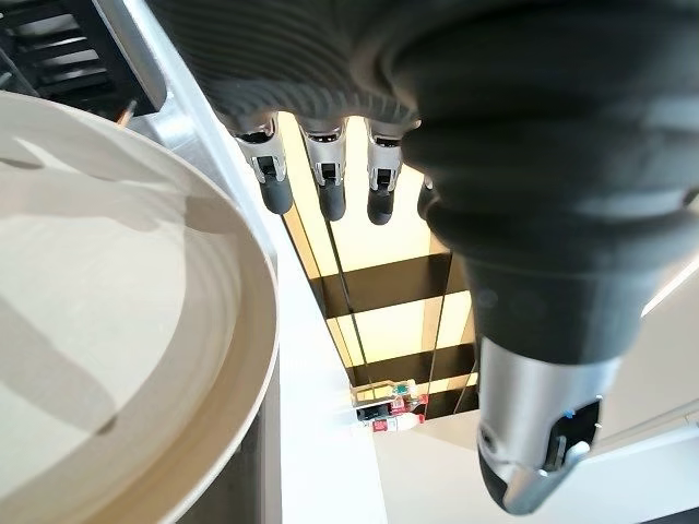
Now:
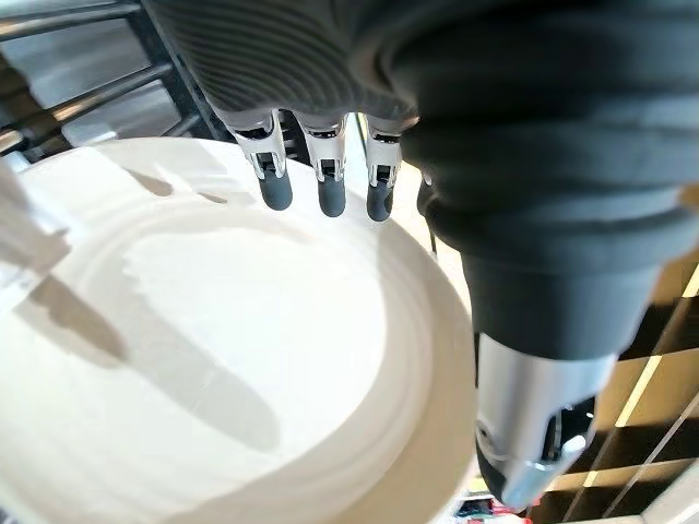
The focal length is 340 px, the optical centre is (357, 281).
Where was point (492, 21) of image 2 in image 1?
on the gripper
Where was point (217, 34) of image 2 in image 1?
on the gripper
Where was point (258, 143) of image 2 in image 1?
on the gripper
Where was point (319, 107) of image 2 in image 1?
on the gripper
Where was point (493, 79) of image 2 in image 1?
on the gripper
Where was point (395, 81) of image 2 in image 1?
on the gripper
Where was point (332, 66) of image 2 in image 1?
on the gripper
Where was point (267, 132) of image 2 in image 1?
on the gripper
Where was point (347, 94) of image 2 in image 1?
on the gripper
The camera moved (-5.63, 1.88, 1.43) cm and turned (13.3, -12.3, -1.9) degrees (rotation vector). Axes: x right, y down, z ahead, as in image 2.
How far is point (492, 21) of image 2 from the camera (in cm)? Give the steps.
Same point in image 1: it moves with the camera, so can't triangulate
Depth by eye ≈ 4.2 cm
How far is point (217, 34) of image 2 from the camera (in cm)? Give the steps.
Same point in image 1: it moves with the camera, so can't triangulate
Depth by eye ≈ 6.5 cm
